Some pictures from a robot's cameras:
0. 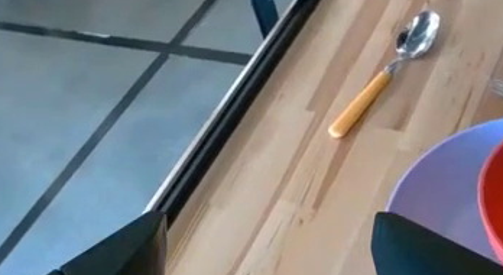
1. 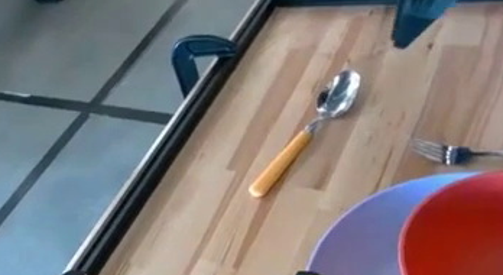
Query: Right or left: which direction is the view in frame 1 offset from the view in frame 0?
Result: right
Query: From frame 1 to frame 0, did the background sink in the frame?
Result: no
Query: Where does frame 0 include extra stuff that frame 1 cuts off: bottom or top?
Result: bottom
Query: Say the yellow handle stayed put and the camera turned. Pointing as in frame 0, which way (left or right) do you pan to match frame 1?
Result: right
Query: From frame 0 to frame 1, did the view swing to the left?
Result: no
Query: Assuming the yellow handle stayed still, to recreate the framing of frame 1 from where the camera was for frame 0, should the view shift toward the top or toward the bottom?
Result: toward the top
